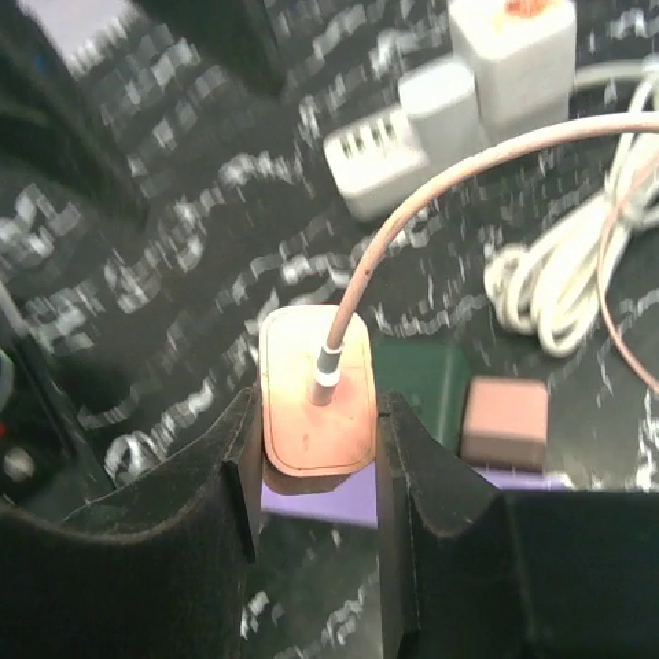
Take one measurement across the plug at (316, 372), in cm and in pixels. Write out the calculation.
Physical span ≈ 4.2 cm
Edge pixels: (311, 305), (324, 477)
Span in the image = √((324 − 311)² + (477 − 305)²) = 172 px
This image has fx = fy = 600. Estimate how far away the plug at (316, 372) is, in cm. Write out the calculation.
Distance = focal length × physical span / span in the image = 600 × 4.2 / 172 = 14.7 cm
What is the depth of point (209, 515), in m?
0.091
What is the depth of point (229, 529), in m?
0.108
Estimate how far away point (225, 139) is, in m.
0.476
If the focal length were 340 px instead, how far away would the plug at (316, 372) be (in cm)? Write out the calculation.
Distance = focal length × physical span / span in the image = 340 × 4.2 / 172 = 8.3 cm
